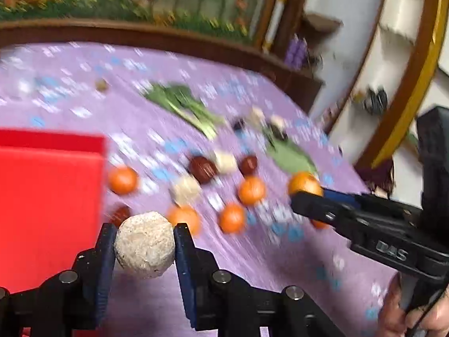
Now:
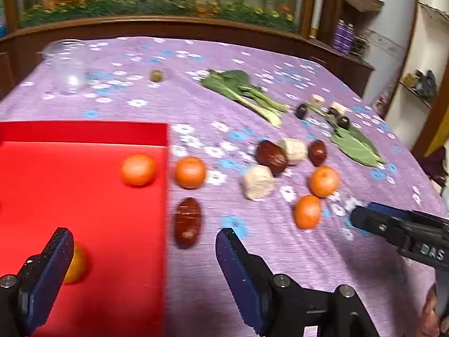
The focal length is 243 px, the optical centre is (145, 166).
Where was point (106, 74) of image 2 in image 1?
[55, 81]
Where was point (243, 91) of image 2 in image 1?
[182, 104]
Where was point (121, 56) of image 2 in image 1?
[71, 64]
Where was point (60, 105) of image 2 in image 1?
[10, 111]
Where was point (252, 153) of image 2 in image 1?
[183, 164]
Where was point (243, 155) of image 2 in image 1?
[175, 166]
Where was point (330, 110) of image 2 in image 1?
[269, 124]
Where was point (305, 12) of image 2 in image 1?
[261, 26]
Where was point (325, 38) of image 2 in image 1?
[278, 53]
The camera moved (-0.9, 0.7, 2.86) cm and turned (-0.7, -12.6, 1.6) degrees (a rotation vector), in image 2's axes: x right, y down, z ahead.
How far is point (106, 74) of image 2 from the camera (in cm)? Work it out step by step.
Same point in image 1: (55, 81)
Lens distortion: too large to triangulate
Depth ~ 45.7 cm
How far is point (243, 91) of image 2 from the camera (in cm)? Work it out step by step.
Same point in image 1: (182, 104)
Lens distortion: too large to triangulate
Depth ~ 39.7 cm
